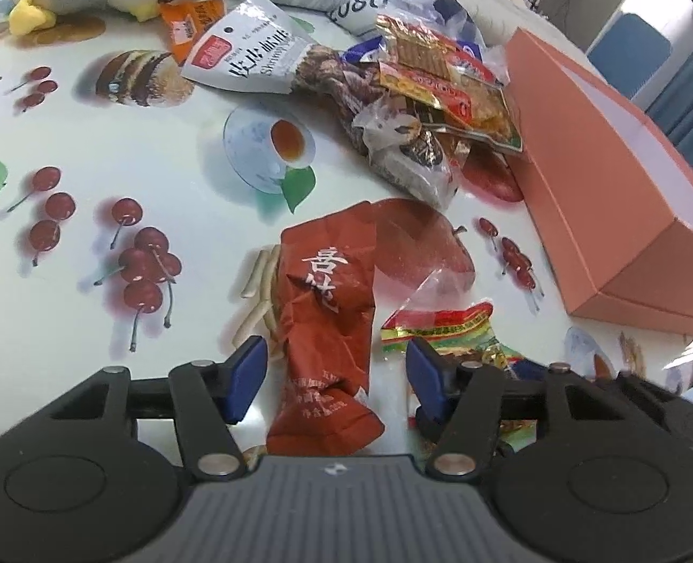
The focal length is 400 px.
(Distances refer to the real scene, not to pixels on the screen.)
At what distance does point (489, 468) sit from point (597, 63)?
82.01 inches

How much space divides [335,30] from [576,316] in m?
0.41

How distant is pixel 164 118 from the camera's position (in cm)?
24.2

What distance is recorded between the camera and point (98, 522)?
0.138 feet

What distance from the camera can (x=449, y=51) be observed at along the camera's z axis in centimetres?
36.4

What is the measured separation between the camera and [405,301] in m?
0.23

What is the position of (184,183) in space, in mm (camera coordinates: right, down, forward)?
(-95, -57, 217)

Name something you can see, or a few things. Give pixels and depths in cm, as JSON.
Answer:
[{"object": "red snack packet", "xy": [325, 322], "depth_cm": 16.4}]

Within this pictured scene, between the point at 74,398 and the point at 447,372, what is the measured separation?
3.79 inches

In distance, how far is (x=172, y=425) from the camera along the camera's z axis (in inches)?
5.67

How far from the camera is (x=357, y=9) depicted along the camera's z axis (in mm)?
405

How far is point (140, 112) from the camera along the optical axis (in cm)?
23.6

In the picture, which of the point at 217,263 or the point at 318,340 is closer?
the point at 318,340

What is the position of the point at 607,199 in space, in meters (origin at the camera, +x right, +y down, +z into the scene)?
(0.203, -0.060, 0.259)

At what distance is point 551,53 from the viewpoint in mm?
409

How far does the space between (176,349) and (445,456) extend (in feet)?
0.44

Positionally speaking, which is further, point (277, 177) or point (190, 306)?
point (277, 177)

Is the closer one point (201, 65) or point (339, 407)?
point (339, 407)
